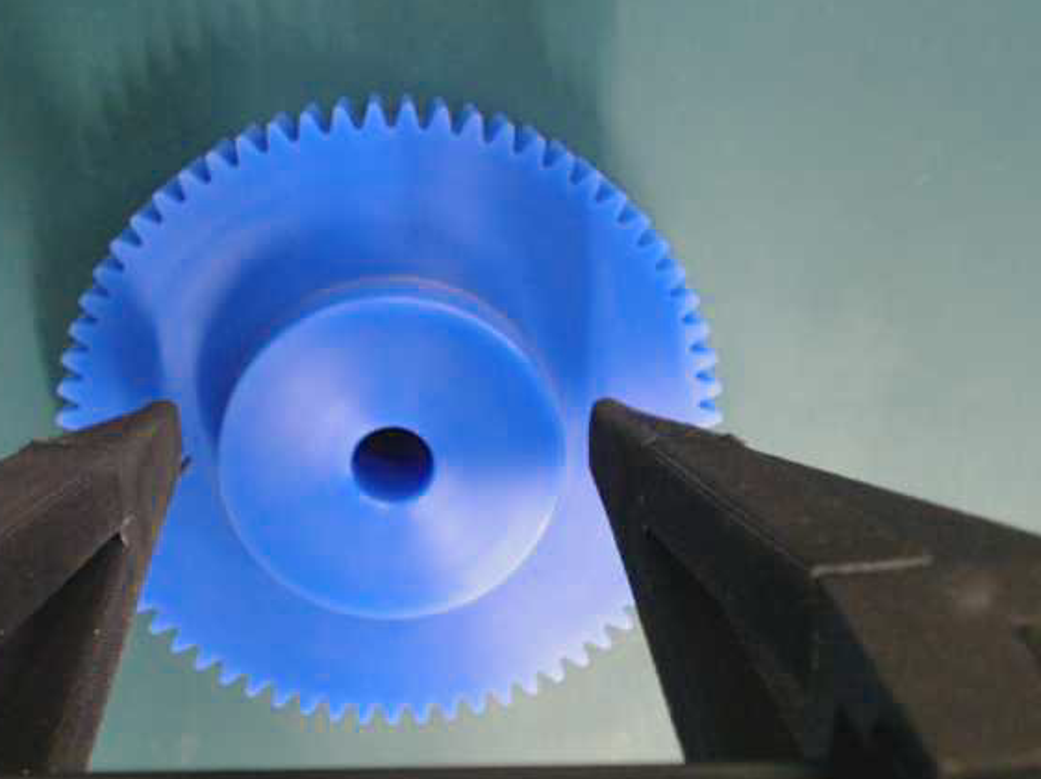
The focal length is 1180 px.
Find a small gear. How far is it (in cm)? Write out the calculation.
Pixel: (389, 467)
Endpoints: (271, 122), (527, 691)
Span in the image = sqrt((527 - 271)^2 + (691 - 122)^2) = 624 px
Physical span ≈ 10.2 cm
Depth = focal length * physical span / span in the image = 1180 * 10.2 / 624 = 19.3 cm
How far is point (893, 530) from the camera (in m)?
0.10
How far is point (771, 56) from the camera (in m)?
0.18
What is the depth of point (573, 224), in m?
0.17
